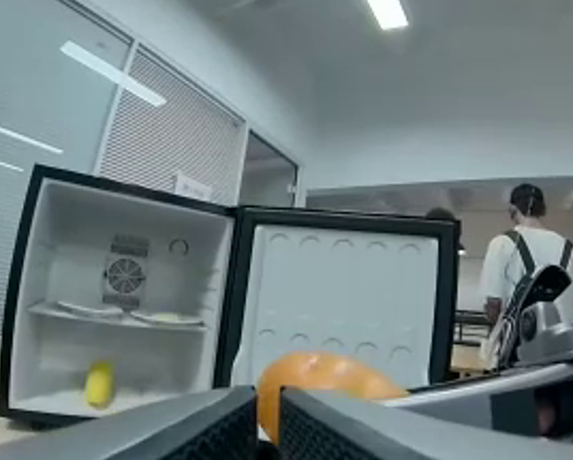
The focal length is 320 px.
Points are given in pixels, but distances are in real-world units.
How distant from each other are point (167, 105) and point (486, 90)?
8.551 ft

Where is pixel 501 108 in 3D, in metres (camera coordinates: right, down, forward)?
(1.834, -1.023, 2.388)

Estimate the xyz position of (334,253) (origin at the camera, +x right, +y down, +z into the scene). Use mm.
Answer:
(86, 42, 573)

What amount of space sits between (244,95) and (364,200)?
1.515 meters

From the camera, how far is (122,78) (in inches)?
63.37

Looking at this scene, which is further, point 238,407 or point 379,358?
point 379,358

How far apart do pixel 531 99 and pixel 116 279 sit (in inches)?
124.27

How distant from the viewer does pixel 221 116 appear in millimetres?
2301

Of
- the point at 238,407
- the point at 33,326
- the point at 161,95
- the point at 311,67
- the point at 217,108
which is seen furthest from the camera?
the point at 311,67

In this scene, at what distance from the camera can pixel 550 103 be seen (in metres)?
2.178

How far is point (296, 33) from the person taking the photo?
2845 mm

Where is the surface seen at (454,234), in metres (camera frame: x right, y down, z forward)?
(0.290, 0.008, 0.527)

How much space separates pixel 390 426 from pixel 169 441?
56 millimetres

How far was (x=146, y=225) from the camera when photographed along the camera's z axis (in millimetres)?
744

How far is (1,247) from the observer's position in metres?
1.127

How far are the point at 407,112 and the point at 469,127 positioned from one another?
1.915ft

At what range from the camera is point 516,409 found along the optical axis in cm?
10.0

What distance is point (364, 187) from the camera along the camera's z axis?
9.599 ft

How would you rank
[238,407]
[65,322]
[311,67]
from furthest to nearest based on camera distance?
[311,67]
[65,322]
[238,407]

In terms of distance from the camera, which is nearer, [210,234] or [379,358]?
[379,358]

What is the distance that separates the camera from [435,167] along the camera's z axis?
2620mm

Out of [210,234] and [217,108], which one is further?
[217,108]

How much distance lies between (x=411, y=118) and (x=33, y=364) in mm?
3102
